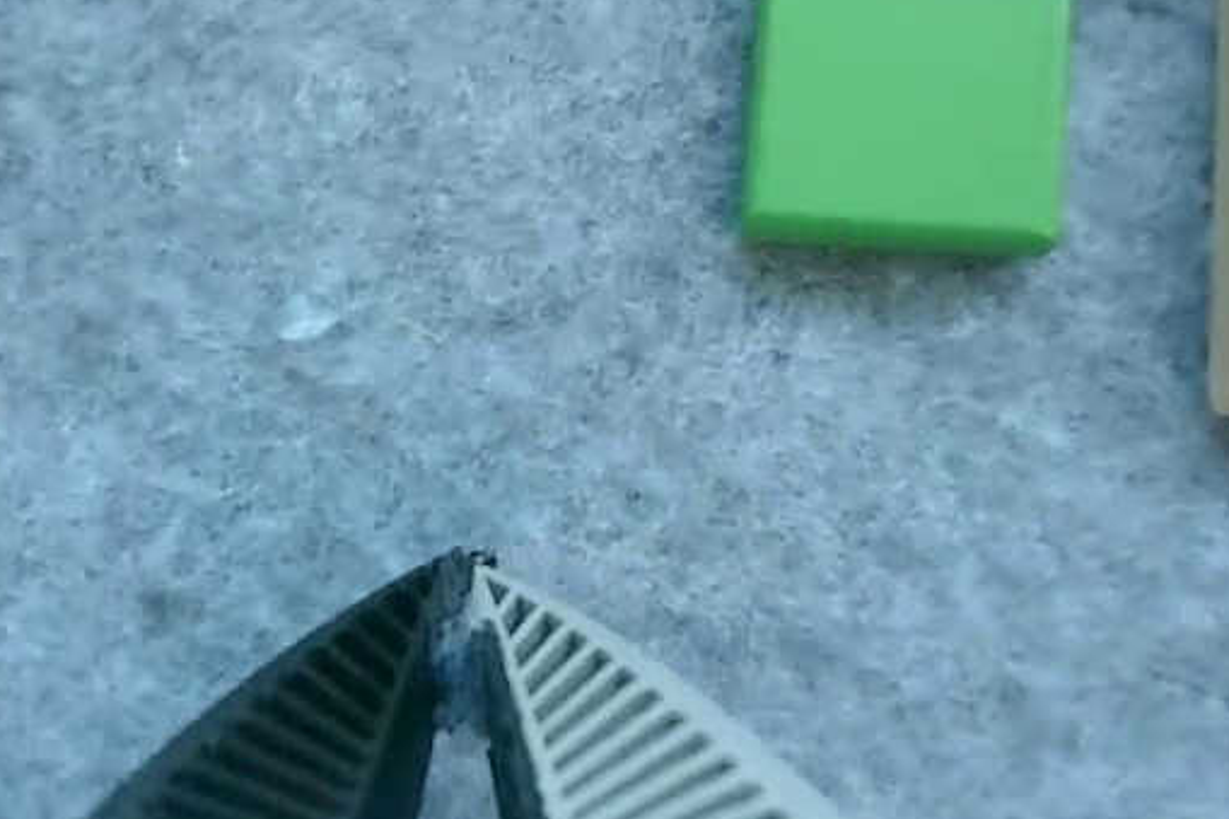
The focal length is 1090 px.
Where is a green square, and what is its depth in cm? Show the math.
Position in the image: (911, 59)
Edge pixels: (755, 87), (1066, 101)
Size in pixels = sqrt((1066 - 755)^2 + (101 - 87)^2) = 311 px
Physical size ≈ 3.4 cm
Distance = focal length * physical size / size in pixels = 1090 * 3.4 / 311 = 11.9 cm
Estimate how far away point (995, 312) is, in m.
0.128
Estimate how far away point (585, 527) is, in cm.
13.2
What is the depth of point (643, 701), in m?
0.099
